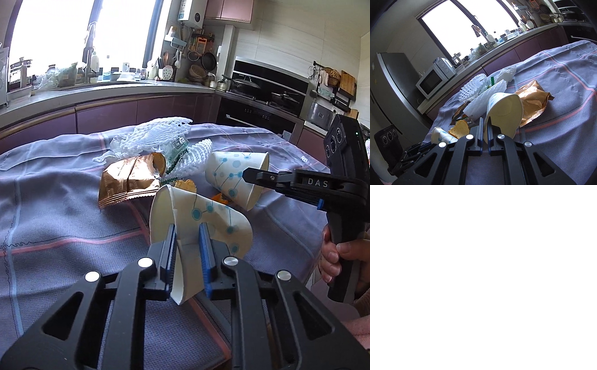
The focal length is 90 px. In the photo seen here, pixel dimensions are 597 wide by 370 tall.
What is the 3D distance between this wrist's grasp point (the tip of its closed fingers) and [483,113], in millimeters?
61

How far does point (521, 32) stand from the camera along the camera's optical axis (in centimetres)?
106.7

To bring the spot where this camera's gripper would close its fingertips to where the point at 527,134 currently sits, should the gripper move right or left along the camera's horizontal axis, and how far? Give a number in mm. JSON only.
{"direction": "right", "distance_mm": 71}

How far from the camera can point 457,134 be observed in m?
0.186

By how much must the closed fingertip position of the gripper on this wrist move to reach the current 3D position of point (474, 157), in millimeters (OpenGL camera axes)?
(-20, -78, -14)

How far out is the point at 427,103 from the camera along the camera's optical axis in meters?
0.703

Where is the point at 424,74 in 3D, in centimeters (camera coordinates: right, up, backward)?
(-64.1, 25.5, -76.7)

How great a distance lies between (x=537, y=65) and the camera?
24.1cm

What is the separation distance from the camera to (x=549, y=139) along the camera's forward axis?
8.9cm

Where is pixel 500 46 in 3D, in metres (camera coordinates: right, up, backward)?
(0.142, 0.445, -0.644)

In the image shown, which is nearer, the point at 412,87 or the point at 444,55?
the point at 412,87

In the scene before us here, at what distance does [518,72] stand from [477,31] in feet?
2.851

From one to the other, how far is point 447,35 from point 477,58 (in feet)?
2.201

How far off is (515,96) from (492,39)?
1.216 meters

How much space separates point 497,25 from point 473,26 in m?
0.604

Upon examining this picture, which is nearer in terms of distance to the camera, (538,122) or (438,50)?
(538,122)

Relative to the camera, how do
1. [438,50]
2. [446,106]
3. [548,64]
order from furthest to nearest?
1. [438,50]
2. [446,106]
3. [548,64]

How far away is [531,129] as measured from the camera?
0.123 metres

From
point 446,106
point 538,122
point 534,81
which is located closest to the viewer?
point 538,122

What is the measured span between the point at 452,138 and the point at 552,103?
211mm

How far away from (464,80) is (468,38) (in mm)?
884

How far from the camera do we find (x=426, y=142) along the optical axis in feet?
0.981

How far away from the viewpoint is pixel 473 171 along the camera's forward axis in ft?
0.379

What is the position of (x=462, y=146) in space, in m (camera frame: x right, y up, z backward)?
(-0.018, -0.041, -0.065)

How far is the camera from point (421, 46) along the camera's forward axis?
887mm

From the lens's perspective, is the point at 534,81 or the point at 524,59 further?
the point at 524,59

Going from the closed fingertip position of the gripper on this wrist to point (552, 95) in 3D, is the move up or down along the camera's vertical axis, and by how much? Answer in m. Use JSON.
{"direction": "up", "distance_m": 0.042}
